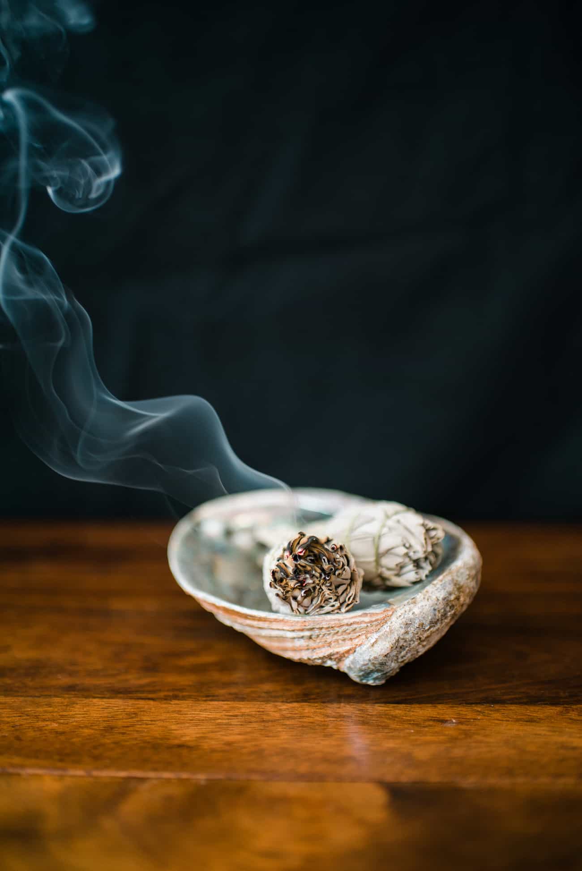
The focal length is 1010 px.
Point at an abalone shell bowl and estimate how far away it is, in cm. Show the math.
Pixel: (325, 638)
Edges: (168, 546), (451, 624)
Size in the image = √((451 − 168)² + (624 − 546)²) = 294 px
Actual size ≈ 11.3 cm
Depth = focal length × actual size / size in the image = 1010 × 11.3 / 294 = 38.8 cm
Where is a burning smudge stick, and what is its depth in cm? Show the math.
Pixel: (311, 576)
Edges: (263, 572), (361, 581)
Size in the image = √((361 − 263)² + (581 − 572)²) = 98 px
Actual size ≈ 3.7 cm
Depth = focal length × actual size / size in the image = 1010 × 3.7 / 98 = 38.1 cm
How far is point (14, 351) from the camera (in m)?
0.542
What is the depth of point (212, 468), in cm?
49.4
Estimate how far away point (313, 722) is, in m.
0.366
